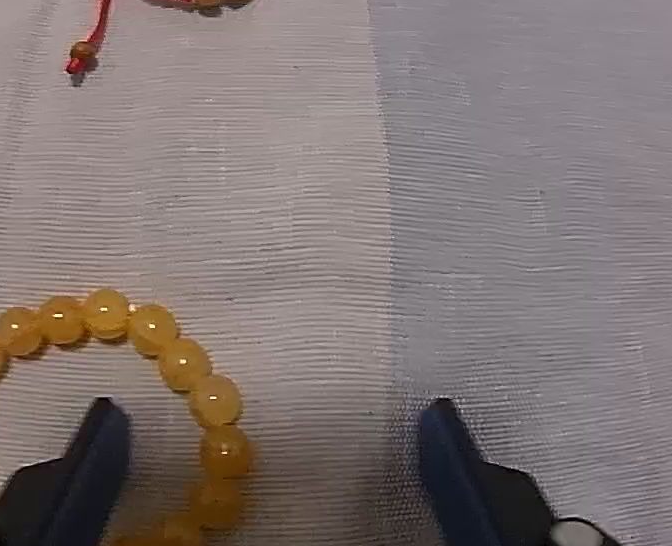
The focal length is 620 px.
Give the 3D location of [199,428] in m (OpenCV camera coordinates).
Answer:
(-0.025, 0.029, 0.111)

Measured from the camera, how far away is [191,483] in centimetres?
10.7

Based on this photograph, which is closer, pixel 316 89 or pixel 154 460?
pixel 154 460

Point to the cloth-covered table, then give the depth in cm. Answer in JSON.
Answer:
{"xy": [614, 211], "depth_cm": 13.8}

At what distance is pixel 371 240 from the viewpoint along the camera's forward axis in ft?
0.42

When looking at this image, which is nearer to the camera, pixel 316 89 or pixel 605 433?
pixel 605 433

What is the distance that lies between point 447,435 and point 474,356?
27 mm

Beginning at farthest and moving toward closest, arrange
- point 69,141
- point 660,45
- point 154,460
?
point 660,45 > point 69,141 > point 154,460

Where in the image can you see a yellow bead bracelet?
(24, 351)

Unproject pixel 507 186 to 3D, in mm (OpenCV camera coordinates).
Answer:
(39, -20, 137)

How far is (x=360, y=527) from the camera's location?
108 millimetres

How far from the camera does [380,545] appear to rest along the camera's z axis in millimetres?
107

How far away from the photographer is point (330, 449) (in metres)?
0.11

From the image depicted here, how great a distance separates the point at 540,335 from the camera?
0.410 ft

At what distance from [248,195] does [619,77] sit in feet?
0.36

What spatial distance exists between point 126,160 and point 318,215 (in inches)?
1.73

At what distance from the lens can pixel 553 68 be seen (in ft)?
0.50

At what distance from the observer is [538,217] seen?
5.31 inches
